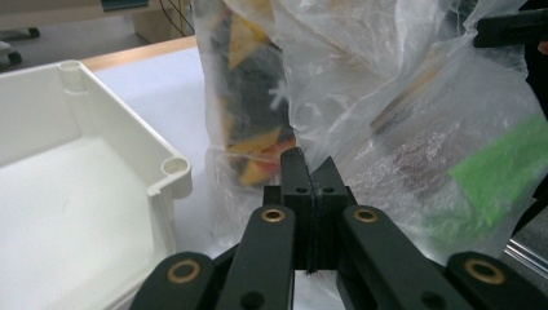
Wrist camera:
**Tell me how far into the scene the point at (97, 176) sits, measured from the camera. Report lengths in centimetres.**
~26.7 centimetres

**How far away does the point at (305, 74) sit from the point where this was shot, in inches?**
~4.4 inches

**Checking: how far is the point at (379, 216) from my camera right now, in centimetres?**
~7.2 centimetres

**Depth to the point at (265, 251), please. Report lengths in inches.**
~2.4 inches

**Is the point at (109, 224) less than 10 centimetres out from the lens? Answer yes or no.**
No

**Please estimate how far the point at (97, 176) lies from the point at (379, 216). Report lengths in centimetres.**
~27.8 centimetres

